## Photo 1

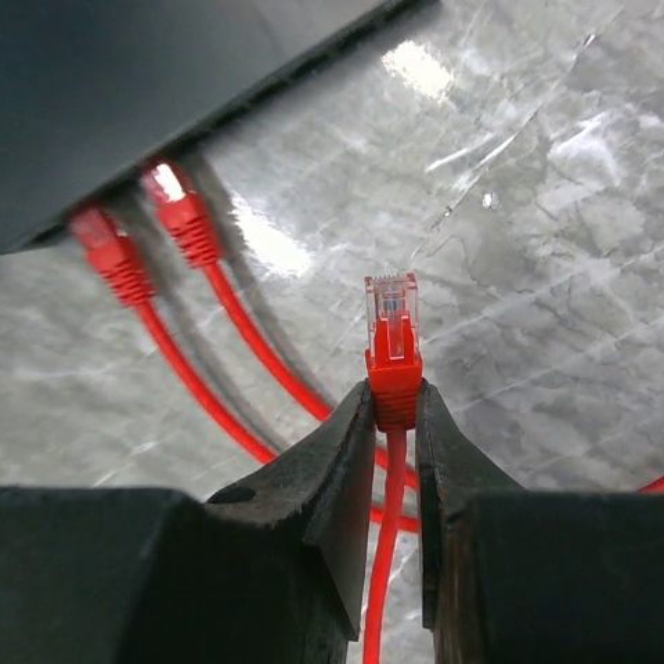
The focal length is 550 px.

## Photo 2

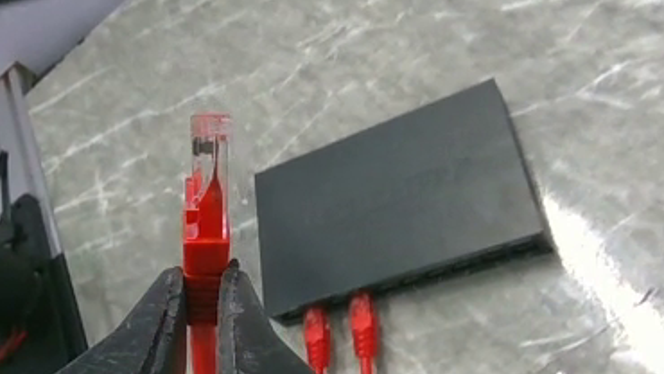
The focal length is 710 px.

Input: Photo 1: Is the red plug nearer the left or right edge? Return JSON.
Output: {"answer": "left"}
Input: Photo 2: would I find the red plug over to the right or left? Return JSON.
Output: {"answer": "left"}
